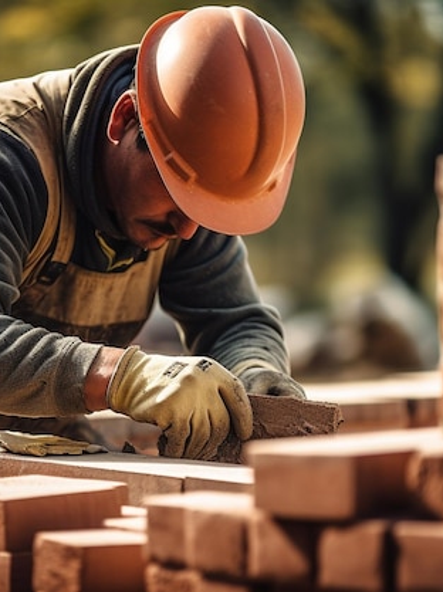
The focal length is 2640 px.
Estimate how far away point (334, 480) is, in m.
4.165
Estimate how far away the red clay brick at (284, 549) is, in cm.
422.6
